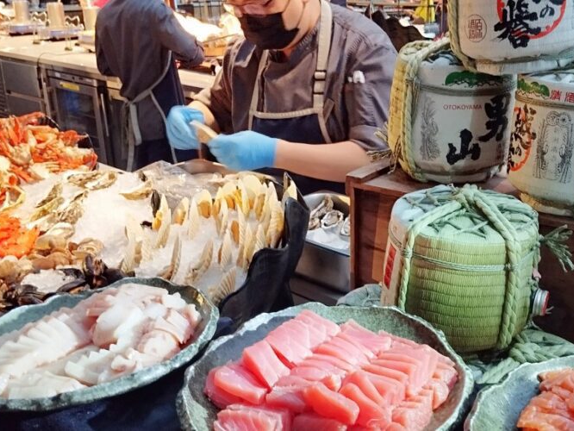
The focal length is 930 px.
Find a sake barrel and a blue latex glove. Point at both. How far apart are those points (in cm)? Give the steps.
Sake barrel: at (465, 263), depth ≈ 156.9 cm
Blue latex glove: at (244, 150), depth ≈ 261.2 cm
Difference in the image plane ≈ 54.2 cm
Depth difference = 261.2 - 156.9 = 104.3 cm
Total distance = √(difference in the image plane² + depth difference²) = √(54.2² + 104.3²) = 117.5 cm
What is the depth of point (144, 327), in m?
1.604
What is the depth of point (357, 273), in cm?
200.9
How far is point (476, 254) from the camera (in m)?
1.566
